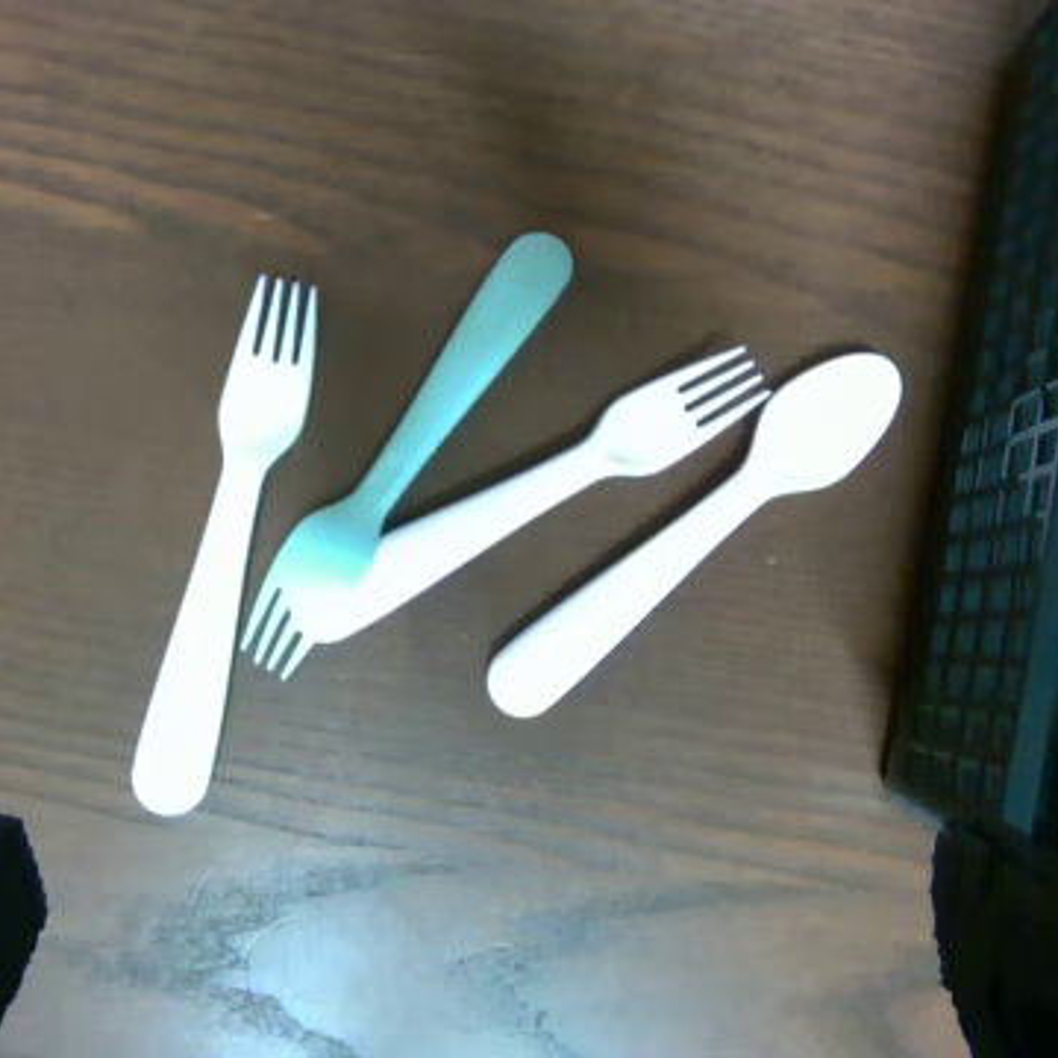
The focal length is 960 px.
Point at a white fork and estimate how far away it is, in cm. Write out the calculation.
Pixel: (274, 357)
Edges: (155, 813), (297, 282)
Size in pixels = sqrt((297 - 155)**2 + (813 - 282)**2) = 550 px
Real size ~ 16.7 cm
Depth = focal length * real size / size in pixels = 960 * 16.7 / 550 = 29.1 cm
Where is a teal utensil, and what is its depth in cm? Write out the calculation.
Pixel: (327, 556)
Edges: (253, 655), (557, 240)
Size in pixels = sqrt((557 - 253)**2 + (655 - 240)**2) = 514 px
Real size ~ 16.1 cm
Depth = focal length * real size / size in pixels = 960 * 16.1 / 514 = 30.1 cm
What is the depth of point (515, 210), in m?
0.31
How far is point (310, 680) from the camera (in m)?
0.29
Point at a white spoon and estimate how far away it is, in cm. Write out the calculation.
Pixel: (830, 412)
Edges: (511, 714), (889, 361)
Size in pixels = sqrt((889 - 511)**2 + (714 - 361)**2) = 517 px
Real size ~ 16.3 cm
Depth = focal length * real size / size in pixels = 960 * 16.3 / 517 = 30.3 cm
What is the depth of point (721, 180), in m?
0.31
